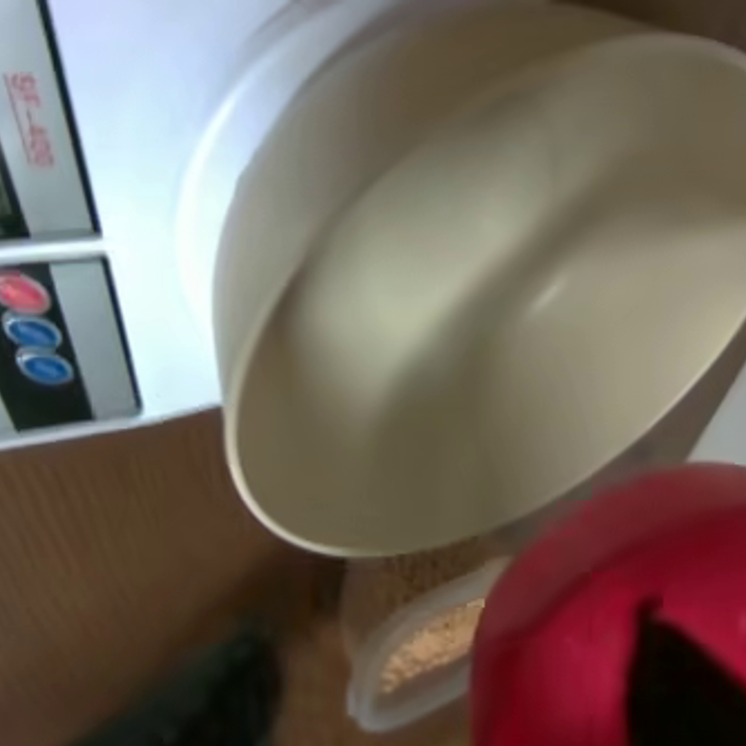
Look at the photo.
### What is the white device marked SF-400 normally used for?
It is normally used for weighing things, such as ingredients.

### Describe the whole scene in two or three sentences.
An empty cream bowl rests on a white SF-400 kitchen scale on a brown wood-look surface. Beside it are a clear container holding small tan grains and a rounded red object close to the camera. Dark, blurry gripper parts show at the bottom edge.

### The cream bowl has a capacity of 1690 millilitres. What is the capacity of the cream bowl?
The cream bowl has a capacity of 1690 millilitres.

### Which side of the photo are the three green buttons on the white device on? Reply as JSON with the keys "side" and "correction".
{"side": "left", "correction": "The three buttons are not green; one is red and two are blue."}

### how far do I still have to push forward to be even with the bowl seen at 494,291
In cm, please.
18.5

